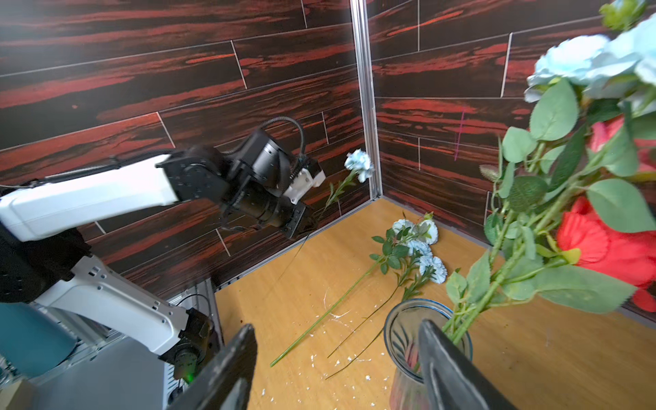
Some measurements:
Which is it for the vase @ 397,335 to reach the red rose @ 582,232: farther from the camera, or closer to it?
Closer
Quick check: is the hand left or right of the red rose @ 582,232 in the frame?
Left
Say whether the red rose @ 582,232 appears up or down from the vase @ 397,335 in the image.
Up
